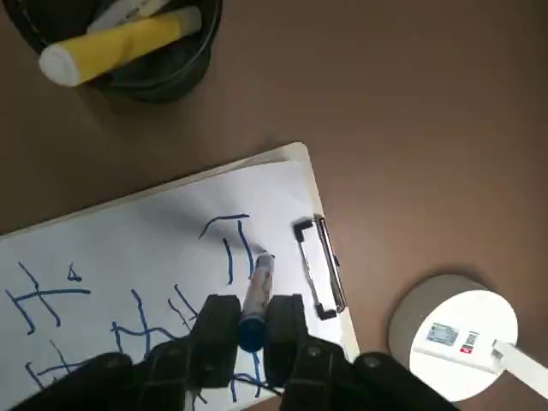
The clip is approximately 3.0cm in width.
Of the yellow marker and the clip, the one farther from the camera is the clip.
